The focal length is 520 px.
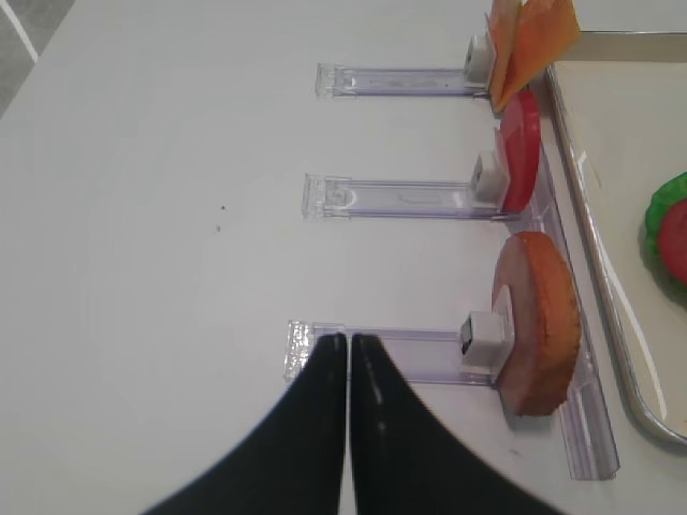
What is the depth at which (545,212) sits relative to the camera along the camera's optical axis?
37.9 cm

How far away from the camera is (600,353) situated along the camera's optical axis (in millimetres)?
324

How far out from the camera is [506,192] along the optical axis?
14.35 inches

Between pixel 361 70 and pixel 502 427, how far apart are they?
0.343 m

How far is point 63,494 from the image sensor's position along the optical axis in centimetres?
30.4

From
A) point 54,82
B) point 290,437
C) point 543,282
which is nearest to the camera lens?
point 290,437

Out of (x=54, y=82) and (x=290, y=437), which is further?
(x=54, y=82)

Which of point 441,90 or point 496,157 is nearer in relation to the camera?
point 496,157

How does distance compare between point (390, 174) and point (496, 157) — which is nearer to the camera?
point (496, 157)

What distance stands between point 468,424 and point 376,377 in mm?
237

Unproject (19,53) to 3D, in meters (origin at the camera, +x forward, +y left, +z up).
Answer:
(1.905, 1.168, 0.648)

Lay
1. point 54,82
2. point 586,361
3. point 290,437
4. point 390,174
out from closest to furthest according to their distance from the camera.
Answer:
point 290,437
point 586,361
point 390,174
point 54,82

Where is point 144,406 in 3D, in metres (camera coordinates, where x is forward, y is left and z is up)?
(0.328, 0.124, -0.107)

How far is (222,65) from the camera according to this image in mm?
517

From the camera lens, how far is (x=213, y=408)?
323 mm

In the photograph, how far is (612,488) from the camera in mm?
281

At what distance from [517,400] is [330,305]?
0.442ft

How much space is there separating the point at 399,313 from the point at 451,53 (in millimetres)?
289

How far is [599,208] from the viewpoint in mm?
384

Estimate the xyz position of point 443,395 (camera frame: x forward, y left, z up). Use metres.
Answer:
(0.317, -0.060, -0.098)

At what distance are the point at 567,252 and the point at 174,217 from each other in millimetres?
291

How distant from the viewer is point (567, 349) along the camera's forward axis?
0.244 meters

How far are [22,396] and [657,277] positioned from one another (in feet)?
1.373
